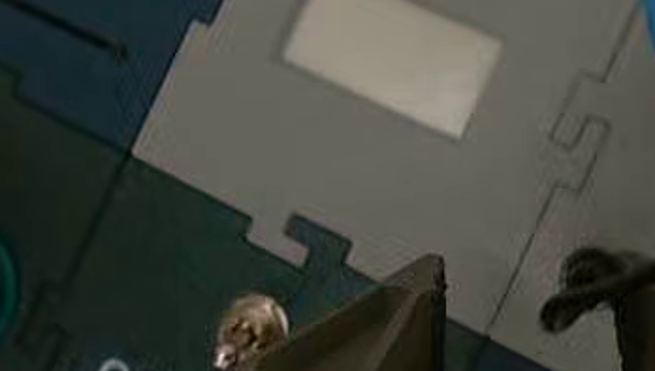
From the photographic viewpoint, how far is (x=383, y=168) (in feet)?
0.608

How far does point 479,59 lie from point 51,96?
11.0cm

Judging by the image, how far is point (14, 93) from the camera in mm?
222

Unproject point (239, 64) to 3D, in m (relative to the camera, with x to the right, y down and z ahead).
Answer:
(-0.020, -0.029, 0.200)

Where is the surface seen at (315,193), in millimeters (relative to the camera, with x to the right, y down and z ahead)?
(-2, 2, 191)

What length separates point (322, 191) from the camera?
0.190 meters

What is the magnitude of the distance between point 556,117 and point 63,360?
13.2 cm

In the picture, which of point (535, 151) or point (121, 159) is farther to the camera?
point (121, 159)

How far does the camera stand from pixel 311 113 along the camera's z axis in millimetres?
193

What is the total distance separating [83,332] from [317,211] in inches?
2.57

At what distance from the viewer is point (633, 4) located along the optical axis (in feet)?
0.548

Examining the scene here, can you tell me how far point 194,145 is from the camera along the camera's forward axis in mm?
203

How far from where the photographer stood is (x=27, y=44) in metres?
0.221

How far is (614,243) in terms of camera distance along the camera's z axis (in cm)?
16.5

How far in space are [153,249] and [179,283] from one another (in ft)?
0.035

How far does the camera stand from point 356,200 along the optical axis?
18.7 centimetres

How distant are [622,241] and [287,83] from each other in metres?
0.086

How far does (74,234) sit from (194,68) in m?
0.050

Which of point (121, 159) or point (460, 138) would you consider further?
point (121, 159)

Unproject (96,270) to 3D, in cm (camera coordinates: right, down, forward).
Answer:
(-5.4, 2.0, 20.9)
